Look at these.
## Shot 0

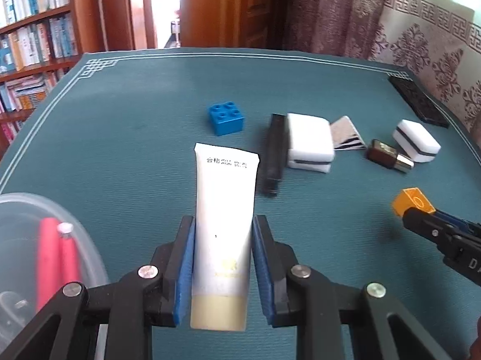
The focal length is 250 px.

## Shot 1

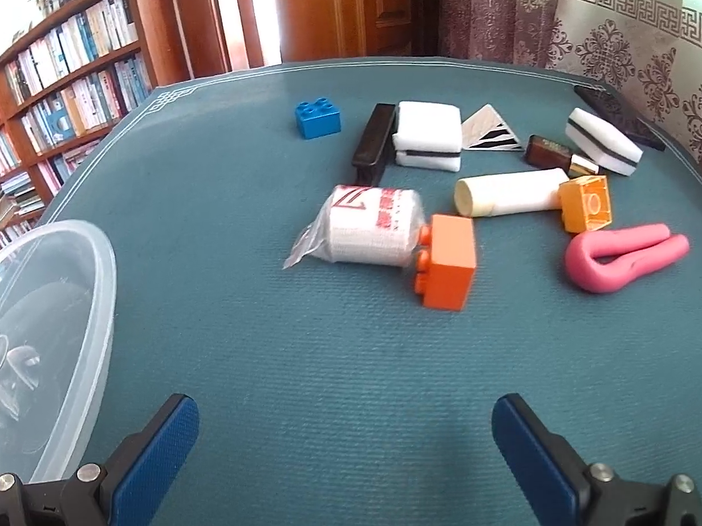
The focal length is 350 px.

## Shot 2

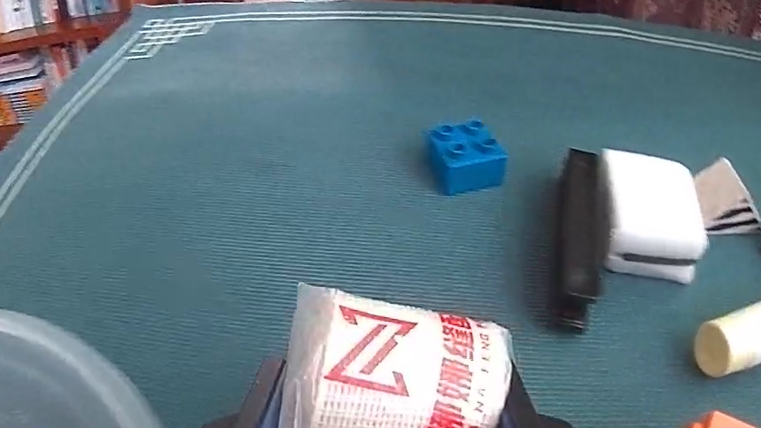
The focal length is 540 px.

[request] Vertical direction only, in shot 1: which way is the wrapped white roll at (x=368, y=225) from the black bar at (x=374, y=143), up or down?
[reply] down
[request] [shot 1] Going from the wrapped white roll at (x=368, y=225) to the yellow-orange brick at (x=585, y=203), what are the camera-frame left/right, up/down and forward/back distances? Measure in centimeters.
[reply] right: 13.4; up: 2.4; forward: 1.7
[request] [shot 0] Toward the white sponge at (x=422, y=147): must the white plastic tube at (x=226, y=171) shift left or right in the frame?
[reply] right
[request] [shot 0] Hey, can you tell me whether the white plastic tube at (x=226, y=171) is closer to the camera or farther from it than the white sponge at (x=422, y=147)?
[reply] closer
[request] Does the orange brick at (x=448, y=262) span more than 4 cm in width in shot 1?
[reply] No
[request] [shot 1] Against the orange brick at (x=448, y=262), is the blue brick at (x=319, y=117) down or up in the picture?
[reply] up
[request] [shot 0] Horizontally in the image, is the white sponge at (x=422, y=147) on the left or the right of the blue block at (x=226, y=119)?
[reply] right
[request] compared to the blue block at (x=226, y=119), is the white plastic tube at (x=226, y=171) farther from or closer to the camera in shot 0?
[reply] closer
